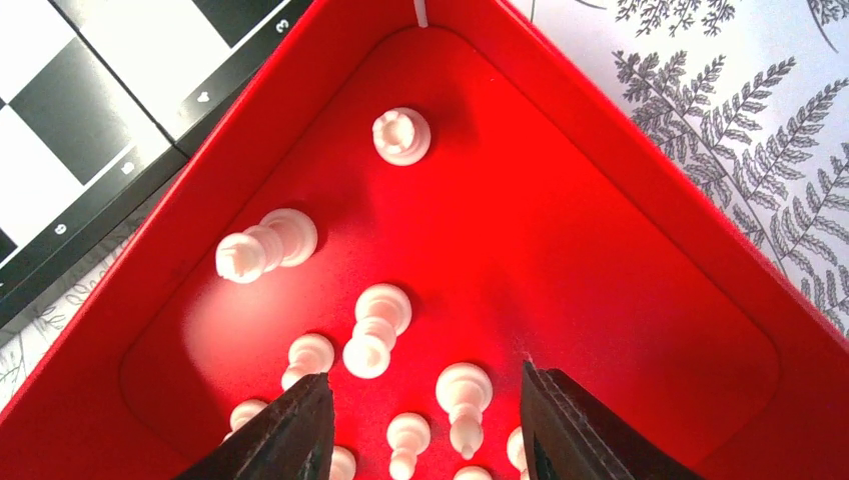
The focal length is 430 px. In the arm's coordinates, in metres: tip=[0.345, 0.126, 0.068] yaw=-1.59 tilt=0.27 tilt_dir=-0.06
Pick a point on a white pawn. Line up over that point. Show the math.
White pawn: pixel (464, 384)
Spot straight below the gripper: (435, 314)
Gap right in the picture ≈ 0.009 m
Gap up in the picture ≈ -0.023 m
Picture right, in the arm's axes = (cos(yaw), sin(yaw)) = (cos(-1.59), sin(-1.59)) = (-0.019, -1.000)
Picture up, in the arm's axes = (-sin(yaw), cos(yaw)) = (1.000, -0.019)
Move = gap right · picture right + gap up · picture up = 0.009 · (-0.019, -1.000) + (-0.023) · (1.000, -0.019) = (-0.023, -0.009) m
Goal = tip + move = (0.345, 0.126) + (-0.023, -0.009) = (0.322, 0.117) m
Length of the move = √((-0.023)² + (-0.009)²) = 0.025 m
Lined up already (within 0.02 m)? 0.025 ≥ 0.02, so no
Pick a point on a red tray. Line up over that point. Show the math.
Red tray: pixel (567, 260)
Spot straight below the gripper: (435, 314)
Gap right in the picture ≈ 0.045 m
Gap up in the picture ≈ 0.019 m
Picture right, in the arm's axes = (cos(yaw), sin(yaw)) = (cos(-1.59), sin(-1.59)) = (-0.019, -1.000)
Picture up, in the arm's axes = (-sin(yaw), cos(yaw)) = (1.000, -0.019)
Move = gap right · picture right + gap up · picture up = 0.045 · (-0.019, -1.000) + 0.019 · (1.000, -0.019) = (0.018, -0.045) m
Goal = tip + move = (0.345, 0.126) + (0.018, -0.045) = (0.363, 0.081) m
Length of the move = √(0.018² + (-0.045)²) = 0.048 m
Lined up already (within 0.02 m)? 0.048 ≥ 0.02, so no
